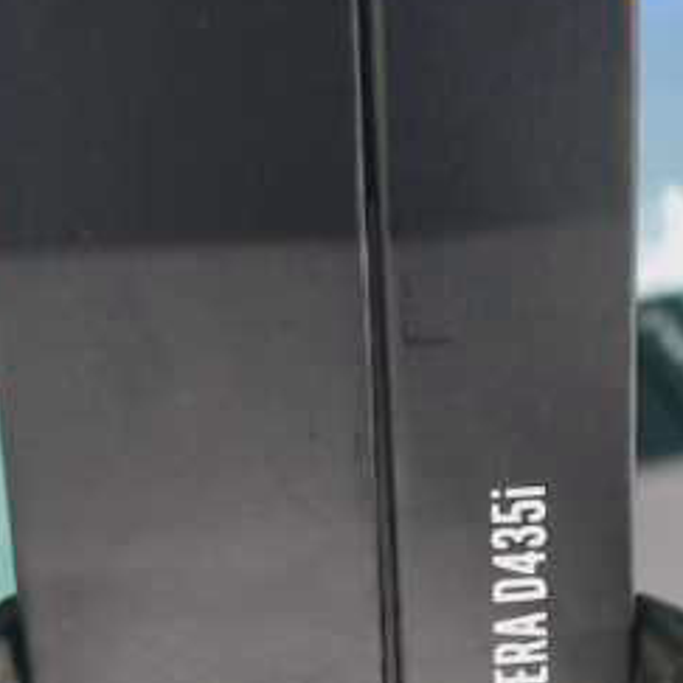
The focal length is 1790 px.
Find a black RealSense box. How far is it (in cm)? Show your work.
Pixel: (304, 161)
Edge pixels: (18, 552), (628, 552)
Apparent size = 628 − 18 = 610 px
Real size ≈ 5.2 cm
Depth = focal length × real size ÷ apparent size = 1790 × 5.2 ÷ 610 = 15.3 cm
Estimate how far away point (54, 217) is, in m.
0.142
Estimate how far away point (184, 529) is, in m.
0.150
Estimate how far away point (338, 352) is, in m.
0.146
